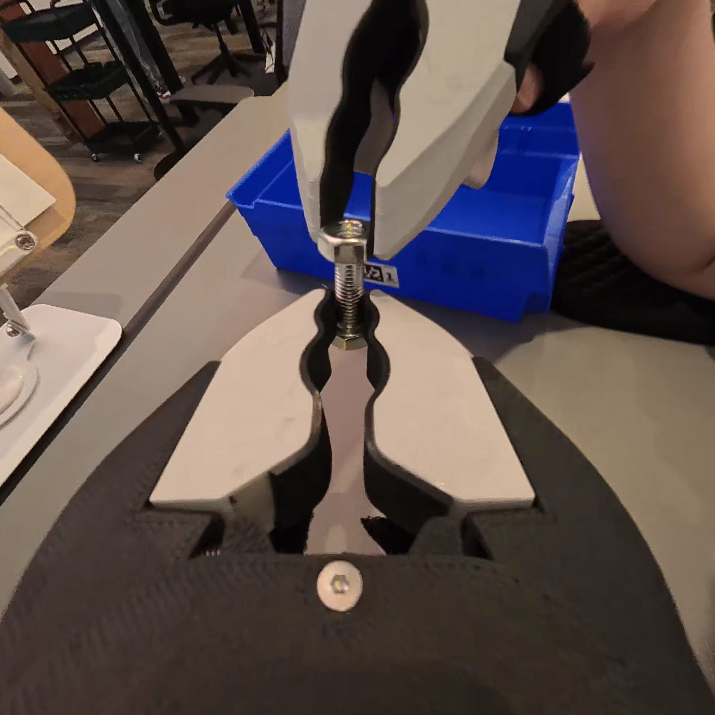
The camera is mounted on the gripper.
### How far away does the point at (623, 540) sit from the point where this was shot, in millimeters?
Estimated at 62 mm.

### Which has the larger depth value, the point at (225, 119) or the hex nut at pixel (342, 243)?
the point at (225, 119)

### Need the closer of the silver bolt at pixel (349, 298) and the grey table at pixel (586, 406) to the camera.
It looks like the silver bolt is nearer.

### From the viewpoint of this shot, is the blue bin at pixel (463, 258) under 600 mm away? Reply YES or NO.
YES.

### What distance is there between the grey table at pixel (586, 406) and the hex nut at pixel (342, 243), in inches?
Close to 10.6 in.

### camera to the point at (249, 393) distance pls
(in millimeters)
Estimated at 86 mm.

